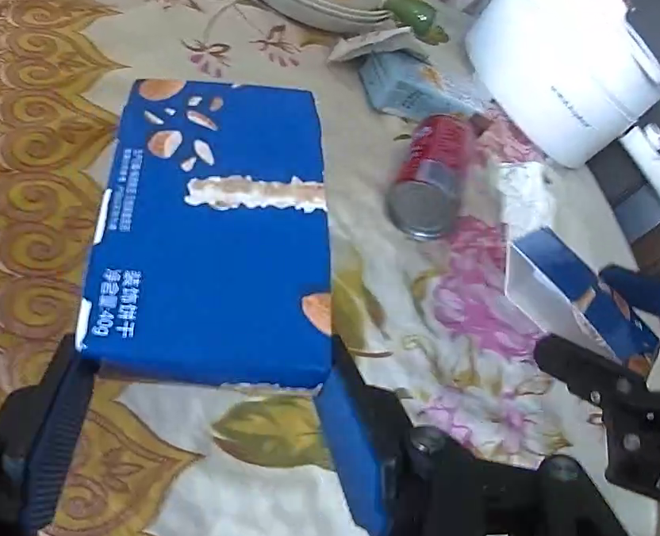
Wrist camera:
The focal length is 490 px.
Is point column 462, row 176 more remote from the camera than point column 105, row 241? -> Yes
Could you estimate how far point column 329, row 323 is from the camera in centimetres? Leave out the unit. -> 11
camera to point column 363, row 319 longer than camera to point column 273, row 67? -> No
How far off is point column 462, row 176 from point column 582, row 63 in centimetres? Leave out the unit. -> 24
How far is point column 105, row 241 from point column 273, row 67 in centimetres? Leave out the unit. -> 28
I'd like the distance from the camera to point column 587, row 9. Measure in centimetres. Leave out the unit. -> 38
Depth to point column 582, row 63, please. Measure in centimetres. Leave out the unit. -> 41
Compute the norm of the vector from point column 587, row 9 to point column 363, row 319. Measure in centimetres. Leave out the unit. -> 37
